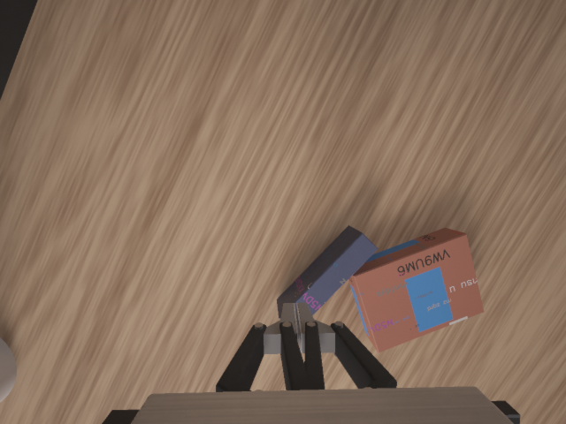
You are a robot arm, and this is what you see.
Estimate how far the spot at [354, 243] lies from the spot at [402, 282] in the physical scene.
60 millimetres
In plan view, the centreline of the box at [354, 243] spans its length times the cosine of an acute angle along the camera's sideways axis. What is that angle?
46°
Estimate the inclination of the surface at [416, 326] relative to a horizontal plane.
0°
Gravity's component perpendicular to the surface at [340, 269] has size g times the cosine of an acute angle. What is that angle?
0°
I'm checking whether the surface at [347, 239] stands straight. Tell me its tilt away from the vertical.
0°
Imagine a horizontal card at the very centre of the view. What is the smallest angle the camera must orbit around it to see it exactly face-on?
9°
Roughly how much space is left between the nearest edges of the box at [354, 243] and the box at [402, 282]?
5 millimetres
